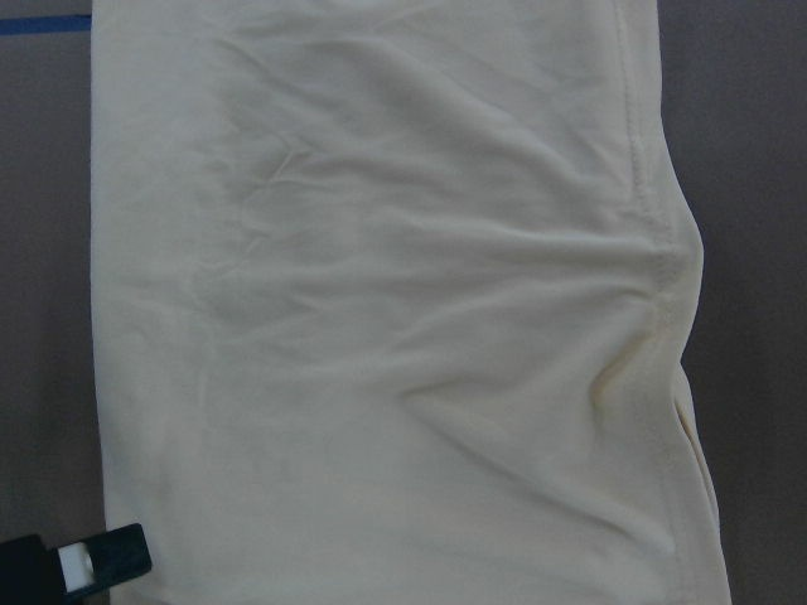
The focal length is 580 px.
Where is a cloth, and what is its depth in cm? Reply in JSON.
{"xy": [396, 242], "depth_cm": 28.9}
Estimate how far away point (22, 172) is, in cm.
33.8
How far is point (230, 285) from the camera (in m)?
0.30
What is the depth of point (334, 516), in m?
0.28
